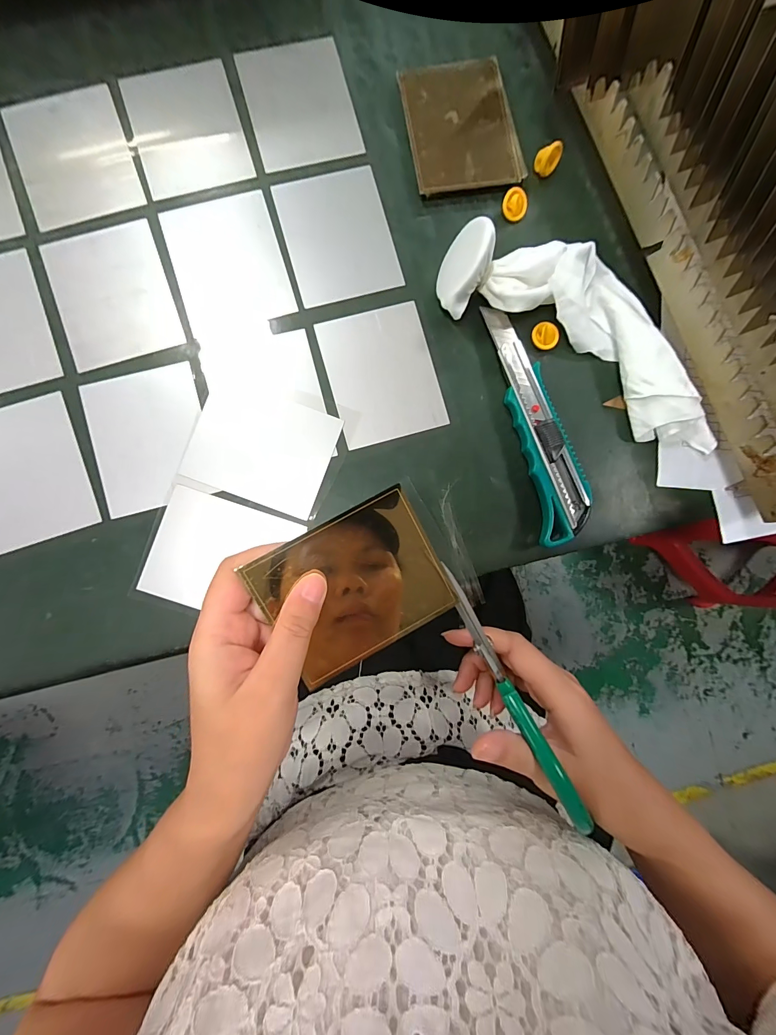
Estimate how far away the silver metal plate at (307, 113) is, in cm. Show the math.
Edges: (283, 45), (316, 164)
Physical size across the view ~ 9.7 cm
Size in pixels = sqrt((316 - 283)**2 + (164 - 45)**2) = 123 px
Focal length ~ 370 px
Distance = focal length * physical size / size in pixels = 370 * 9.7 / 123 = 29.2 cm
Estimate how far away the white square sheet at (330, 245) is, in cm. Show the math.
Edges: (320, 175), (355, 297)
Physical size across the view ~ 9.7 cm
Size in pixels = sqrt((355 - 320)**2 + (297 - 175)**2) = 127 px
Distance = focal length * physical size / size in pixels = 370 * 9.7 / 127 = 28.3 cm
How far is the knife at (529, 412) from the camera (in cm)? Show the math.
Edges: (500, 311), (561, 545)
Physical size across the view ~ 18.1 cm
Size in pixels = sqrt((561 - 500)**2 + (545 - 311)**2) = 242 px
Distance = focal length * physical size / size in pixels = 370 * 18.1 / 242 = 27.7 cm
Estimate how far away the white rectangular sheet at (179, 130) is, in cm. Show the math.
Edges: (172, 68), (204, 190)
Physical size across the view ~ 9.6 cm
Size in pixels = sqrt((204 - 172)**2 + (190 - 68)**2) = 126 px
Distance = focal length * physical size / size in pixels = 370 * 9.6 / 126 = 28.2 cm
